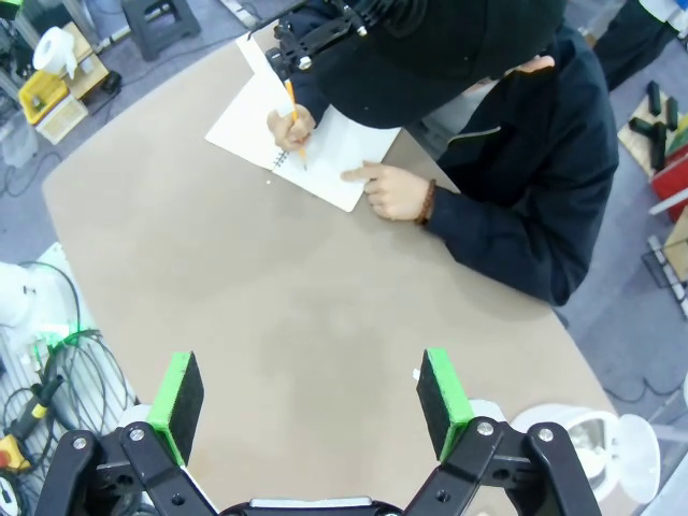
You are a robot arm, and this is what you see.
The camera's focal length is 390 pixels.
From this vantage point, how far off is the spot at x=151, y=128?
61.1 centimetres.

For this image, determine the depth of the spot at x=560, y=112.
41.5 centimetres.

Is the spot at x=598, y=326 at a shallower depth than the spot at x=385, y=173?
Nope.

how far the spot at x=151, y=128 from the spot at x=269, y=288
37.0 centimetres.

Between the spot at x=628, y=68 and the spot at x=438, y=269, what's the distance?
161.6 centimetres.

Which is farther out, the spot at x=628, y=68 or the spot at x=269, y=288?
The spot at x=628, y=68.

